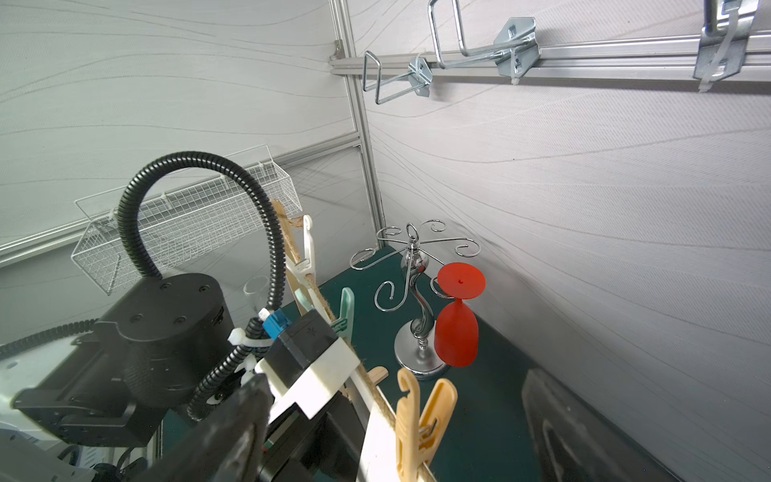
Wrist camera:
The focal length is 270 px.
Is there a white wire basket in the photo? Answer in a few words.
Yes, there is.

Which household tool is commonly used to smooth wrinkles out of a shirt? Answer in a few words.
A clothes iron

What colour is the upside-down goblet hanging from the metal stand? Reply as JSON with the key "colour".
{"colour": "red"}

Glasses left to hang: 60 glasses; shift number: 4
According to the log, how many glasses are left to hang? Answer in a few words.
60 glasses

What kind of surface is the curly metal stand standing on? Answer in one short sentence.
It is standing on a flat, dark green surface.

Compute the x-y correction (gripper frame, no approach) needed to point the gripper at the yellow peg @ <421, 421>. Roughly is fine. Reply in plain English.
1 cm right and 7 cm down should do it.

